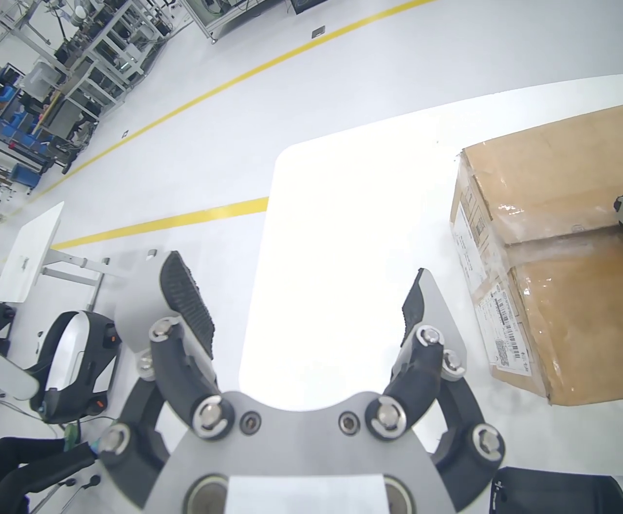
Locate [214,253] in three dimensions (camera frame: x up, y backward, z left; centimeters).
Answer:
(4.2, -146.9, 56.1)

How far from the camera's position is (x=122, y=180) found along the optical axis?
2.465m

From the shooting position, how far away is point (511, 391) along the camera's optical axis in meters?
0.275

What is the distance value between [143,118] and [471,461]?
3.917m

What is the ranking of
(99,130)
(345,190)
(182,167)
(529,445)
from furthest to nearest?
(99,130)
(182,167)
(345,190)
(529,445)

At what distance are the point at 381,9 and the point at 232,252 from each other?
2092 millimetres

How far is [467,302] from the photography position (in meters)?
0.330

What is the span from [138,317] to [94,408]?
198.3cm

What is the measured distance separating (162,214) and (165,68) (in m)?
2.839

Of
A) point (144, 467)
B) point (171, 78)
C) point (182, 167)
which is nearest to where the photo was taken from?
point (144, 467)

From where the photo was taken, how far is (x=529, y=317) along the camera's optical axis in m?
0.173

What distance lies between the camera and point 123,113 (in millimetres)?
3311

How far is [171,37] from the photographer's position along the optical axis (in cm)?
366.2

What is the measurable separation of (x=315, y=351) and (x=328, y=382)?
0.173 ft

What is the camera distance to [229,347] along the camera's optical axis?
3.921 feet

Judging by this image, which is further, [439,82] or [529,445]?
[439,82]

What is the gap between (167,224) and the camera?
180.7cm

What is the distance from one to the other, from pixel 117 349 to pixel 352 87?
2363 mm

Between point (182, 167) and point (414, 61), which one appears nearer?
point (414, 61)

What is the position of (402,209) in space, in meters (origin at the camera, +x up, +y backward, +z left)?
(0.091, -0.418, -0.178)

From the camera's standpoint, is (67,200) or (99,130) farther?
(99,130)

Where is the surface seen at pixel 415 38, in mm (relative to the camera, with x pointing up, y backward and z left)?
(1397, -1363, -706)

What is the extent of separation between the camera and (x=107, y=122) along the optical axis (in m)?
3.517
